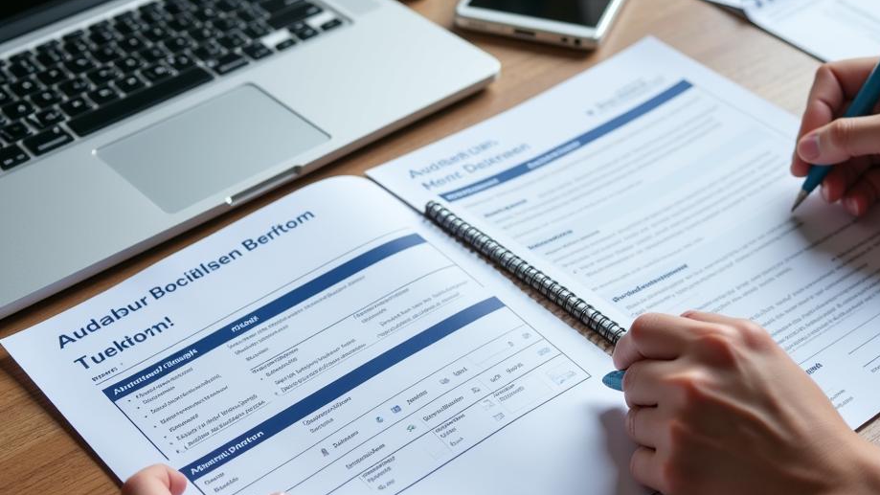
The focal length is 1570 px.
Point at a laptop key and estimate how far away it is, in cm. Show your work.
Location: (138, 101)
Opposite edges: (72, 129), (209, 73)
Size in the image = √((209 - 72)² + (129 - 73)²) = 148 px
Real size ≈ 7.6 cm
Distance = focal length × real size / size in the image = 1570 × 7.6 / 148 = 80.6 cm
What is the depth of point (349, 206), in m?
0.771
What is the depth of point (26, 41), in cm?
83.7
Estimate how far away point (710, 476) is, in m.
0.645
